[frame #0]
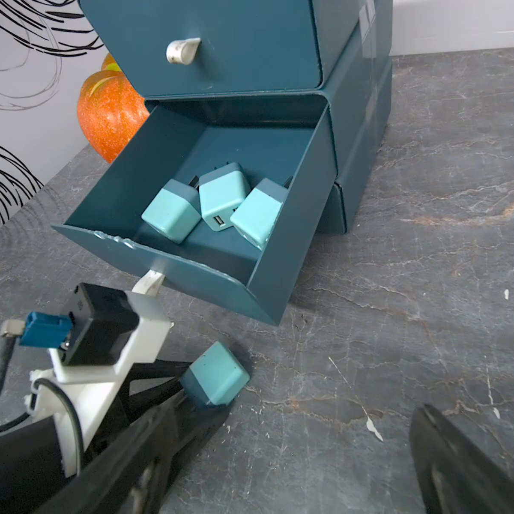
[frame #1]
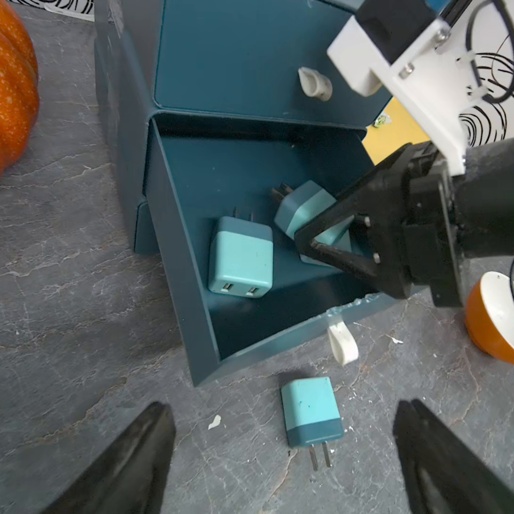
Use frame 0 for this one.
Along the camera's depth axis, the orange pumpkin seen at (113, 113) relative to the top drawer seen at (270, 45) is farther.
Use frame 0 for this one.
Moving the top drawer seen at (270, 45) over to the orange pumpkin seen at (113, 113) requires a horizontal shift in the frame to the left.
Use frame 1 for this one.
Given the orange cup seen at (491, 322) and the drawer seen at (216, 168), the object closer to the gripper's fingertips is the drawer.
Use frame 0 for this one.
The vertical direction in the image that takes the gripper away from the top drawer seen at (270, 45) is down.
